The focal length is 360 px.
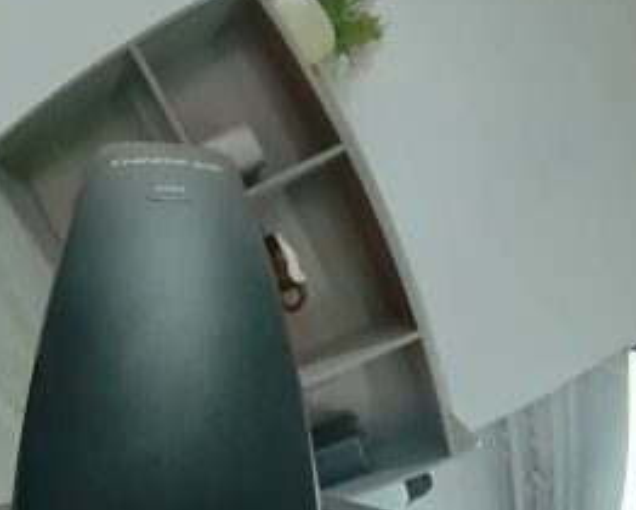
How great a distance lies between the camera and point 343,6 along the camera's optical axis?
1.905 feet

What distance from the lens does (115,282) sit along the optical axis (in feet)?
0.274

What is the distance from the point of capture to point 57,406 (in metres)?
0.061

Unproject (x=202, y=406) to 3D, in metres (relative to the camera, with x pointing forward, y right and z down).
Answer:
(0.076, -0.024, 0.034)

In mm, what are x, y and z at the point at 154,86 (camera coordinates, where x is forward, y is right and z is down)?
(519, -233, -274)

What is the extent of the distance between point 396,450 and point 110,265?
753 millimetres

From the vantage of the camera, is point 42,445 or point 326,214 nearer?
point 42,445

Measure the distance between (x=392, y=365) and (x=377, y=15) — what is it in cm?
61.3

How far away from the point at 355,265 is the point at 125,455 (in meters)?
0.668

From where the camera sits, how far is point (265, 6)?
539 millimetres

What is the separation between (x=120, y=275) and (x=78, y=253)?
0.014m

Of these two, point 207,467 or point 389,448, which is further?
point 389,448

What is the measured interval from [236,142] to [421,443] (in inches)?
25.34

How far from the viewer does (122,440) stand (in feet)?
0.208

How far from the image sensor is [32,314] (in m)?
0.437

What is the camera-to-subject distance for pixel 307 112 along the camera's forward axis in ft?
2.128

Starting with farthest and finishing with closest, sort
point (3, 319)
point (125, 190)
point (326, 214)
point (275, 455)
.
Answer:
point (326, 214), point (3, 319), point (125, 190), point (275, 455)

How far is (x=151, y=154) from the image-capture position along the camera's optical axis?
11.1 cm

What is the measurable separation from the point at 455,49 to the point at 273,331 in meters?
0.862

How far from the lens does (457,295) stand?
0.783 m

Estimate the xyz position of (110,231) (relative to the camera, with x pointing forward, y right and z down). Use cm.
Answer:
(9.0, -5.5, -0.8)

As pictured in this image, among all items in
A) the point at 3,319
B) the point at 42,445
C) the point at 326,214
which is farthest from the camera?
the point at 326,214
